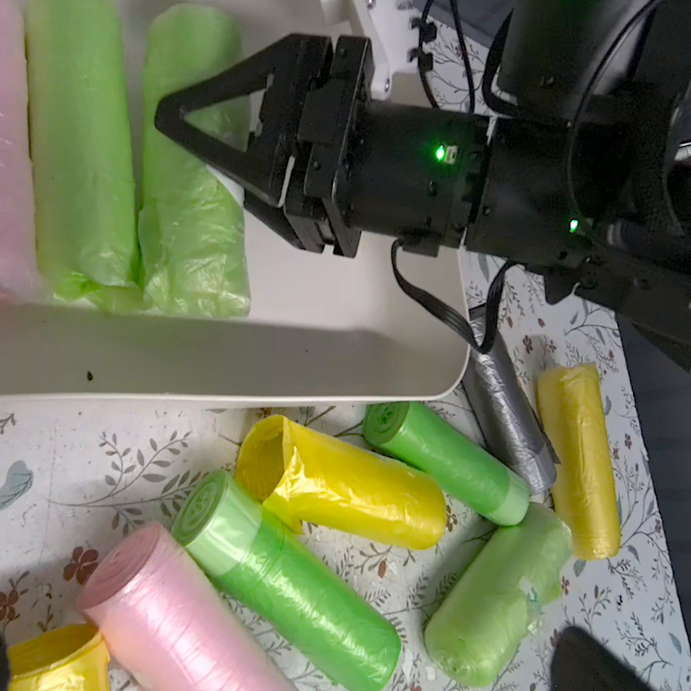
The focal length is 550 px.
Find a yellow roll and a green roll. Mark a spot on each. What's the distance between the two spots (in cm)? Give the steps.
Yellow roll: pixel (565, 386), depth: about 49.7 cm
Green roll: pixel (239, 542), depth: about 27.2 cm
Gap across the image: about 28.7 cm
Depth gap = 49.7 - 27.2 = 22.5 cm
Distance = sqrt(gap across the image^2 + depth gap^2) = sqrt(28.7^2 + 22.5^2) = 36.5 cm
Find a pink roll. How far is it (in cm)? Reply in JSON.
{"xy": [196, 662], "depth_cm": 24.0}
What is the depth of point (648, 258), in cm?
18.8
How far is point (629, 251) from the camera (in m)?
0.191
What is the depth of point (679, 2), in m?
0.176
